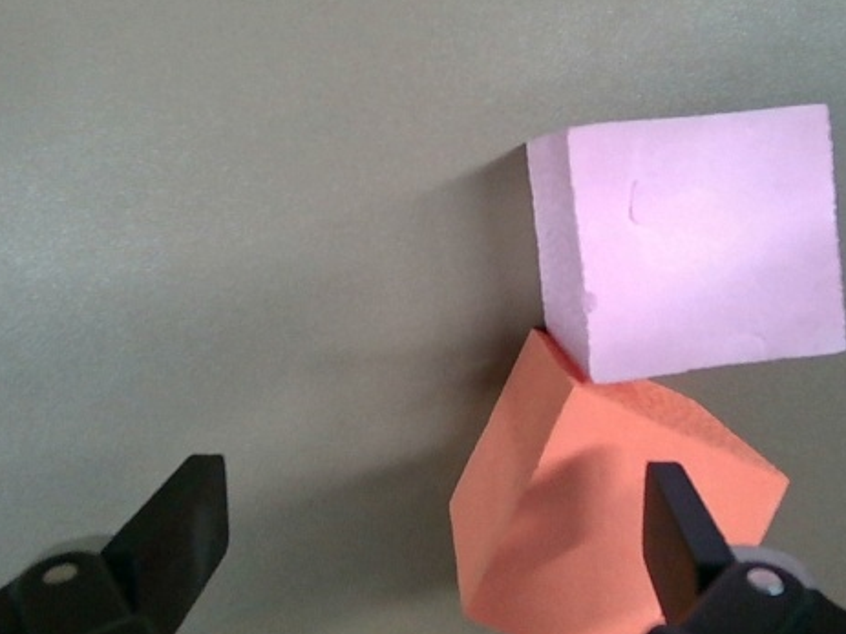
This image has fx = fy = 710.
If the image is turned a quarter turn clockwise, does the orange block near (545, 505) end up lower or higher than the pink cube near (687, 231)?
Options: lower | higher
higher
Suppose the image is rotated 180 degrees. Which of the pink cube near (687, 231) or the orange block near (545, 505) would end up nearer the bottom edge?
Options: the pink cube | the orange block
the pink cube
